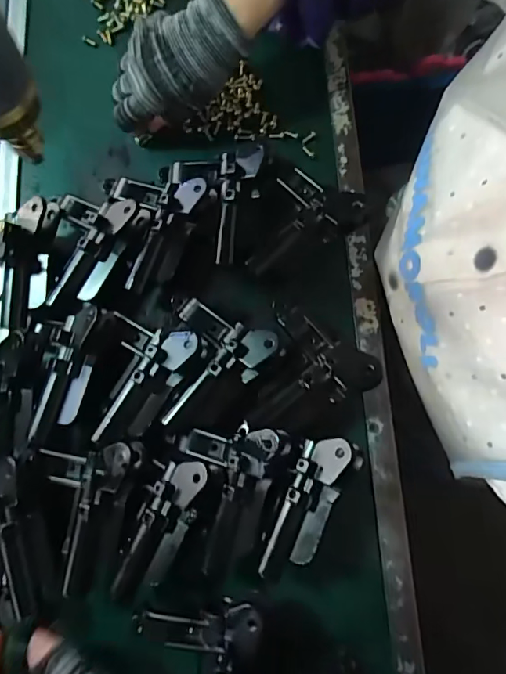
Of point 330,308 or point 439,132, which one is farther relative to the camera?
point 330,308

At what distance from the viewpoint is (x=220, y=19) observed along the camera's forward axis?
29.9cm

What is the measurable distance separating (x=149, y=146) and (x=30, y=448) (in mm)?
255

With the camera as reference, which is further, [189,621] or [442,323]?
[189,621]

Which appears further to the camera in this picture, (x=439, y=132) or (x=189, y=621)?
(x=189, y=621)

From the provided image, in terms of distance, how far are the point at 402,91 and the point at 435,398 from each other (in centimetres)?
52.7

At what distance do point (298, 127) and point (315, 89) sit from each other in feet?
0.125

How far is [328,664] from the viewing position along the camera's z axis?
34.6 centimetres

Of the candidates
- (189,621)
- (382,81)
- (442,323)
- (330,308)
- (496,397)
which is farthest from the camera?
(382,81)

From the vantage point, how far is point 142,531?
0.307m

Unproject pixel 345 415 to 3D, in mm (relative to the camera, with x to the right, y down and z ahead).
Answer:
(61, 48, 328)

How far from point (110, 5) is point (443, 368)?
417 millimetres

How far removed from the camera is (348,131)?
0.383m

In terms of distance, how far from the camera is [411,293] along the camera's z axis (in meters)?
0.295

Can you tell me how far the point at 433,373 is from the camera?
0.963 feet

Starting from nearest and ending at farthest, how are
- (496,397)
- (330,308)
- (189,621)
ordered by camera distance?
1. (496,397)
2. (189,621)
3. (330,308)

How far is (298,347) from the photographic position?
0.335 m

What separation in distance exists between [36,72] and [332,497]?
16.53 inches

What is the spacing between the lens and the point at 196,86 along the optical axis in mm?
322

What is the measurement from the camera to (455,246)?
0.850ft

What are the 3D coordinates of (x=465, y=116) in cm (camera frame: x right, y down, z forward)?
(11.7, -12.5, 25.2)

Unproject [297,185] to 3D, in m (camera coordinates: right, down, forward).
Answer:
(0.033, -0.120, 0.346)

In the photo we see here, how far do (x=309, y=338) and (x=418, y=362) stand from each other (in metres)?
0.073
